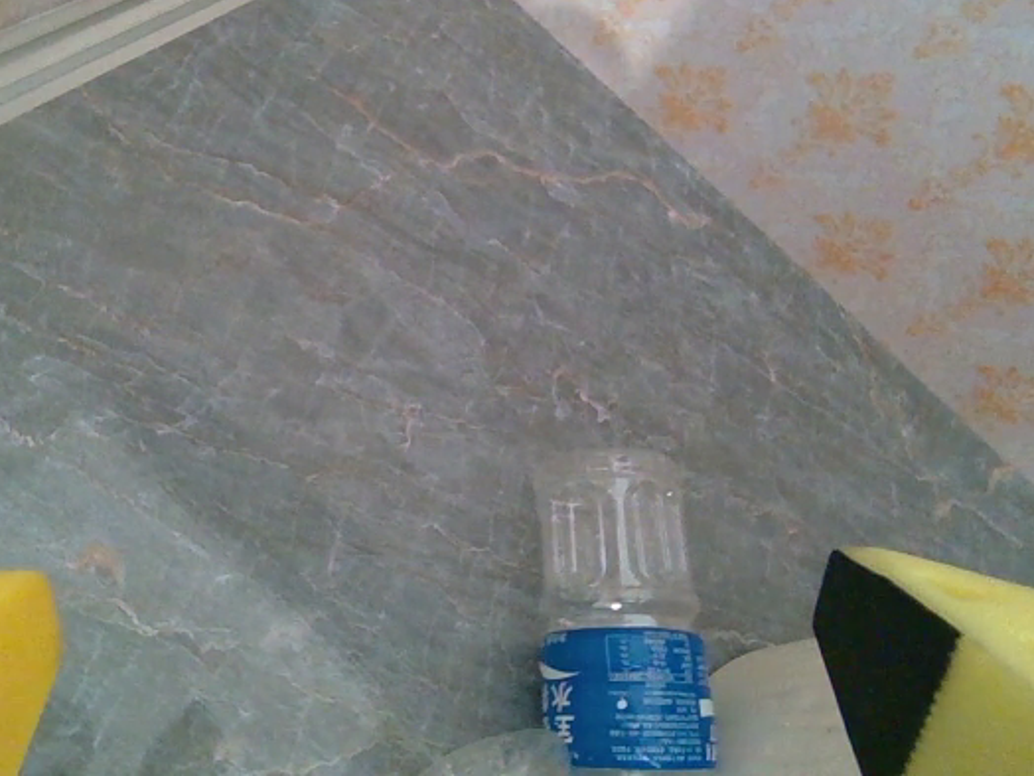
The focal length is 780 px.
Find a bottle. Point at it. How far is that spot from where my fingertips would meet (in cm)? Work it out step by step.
Where the fingertips would meet: at (434, 591), depth ≈ 9.4 cm
Bottle: at (628, 705), depth ≈ 27.4 cm
Forward = object depth − fingertip depth = 27.4 − 9.4 = 18.0 cm
Right of the fingertips ≈ 7.1 cm
Down from the fingertips ≈ 10.8 cm
Total distance = √(forward² + right² + down²) = √(18.0² + 7.1² + 10.8²) = 22.2 cm
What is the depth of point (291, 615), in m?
0.299
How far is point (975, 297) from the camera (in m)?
0.477
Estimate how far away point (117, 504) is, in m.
0.292
